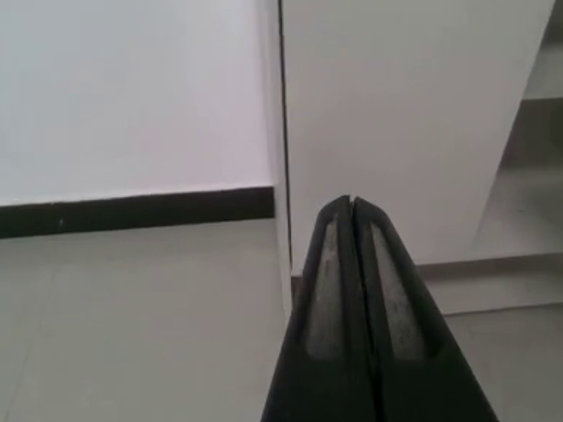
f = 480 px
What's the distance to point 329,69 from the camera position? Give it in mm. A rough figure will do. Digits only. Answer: 418
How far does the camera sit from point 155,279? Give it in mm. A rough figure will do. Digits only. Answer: 750
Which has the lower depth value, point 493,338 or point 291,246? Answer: point 291,246
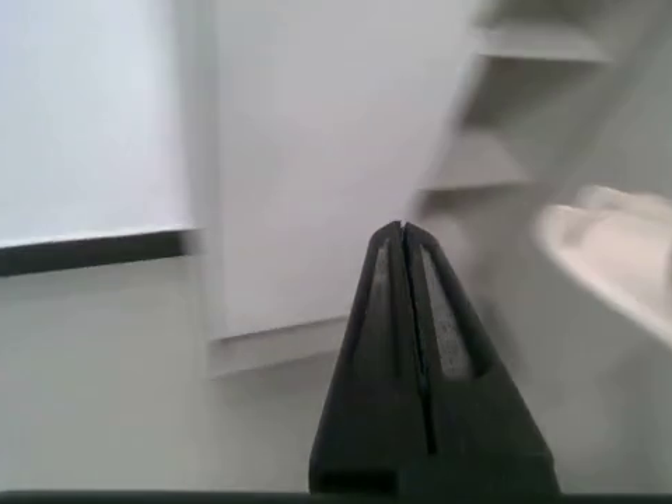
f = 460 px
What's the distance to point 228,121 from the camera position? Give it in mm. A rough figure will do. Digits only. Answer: 362
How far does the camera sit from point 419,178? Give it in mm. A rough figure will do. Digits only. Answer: 483
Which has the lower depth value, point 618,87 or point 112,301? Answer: point 618,87
